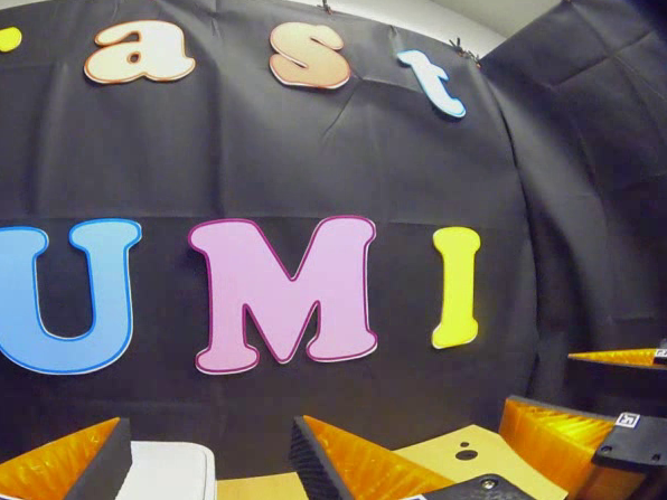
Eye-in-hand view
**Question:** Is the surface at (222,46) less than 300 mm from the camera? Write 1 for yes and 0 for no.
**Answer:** 0

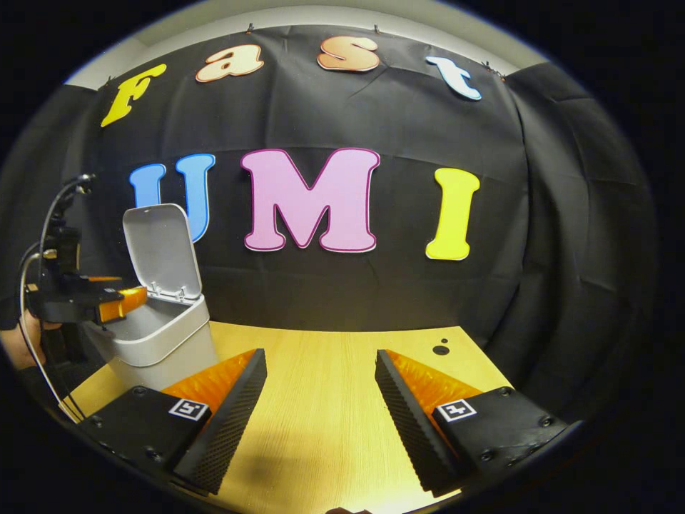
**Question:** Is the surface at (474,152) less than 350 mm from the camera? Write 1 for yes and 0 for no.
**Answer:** 0

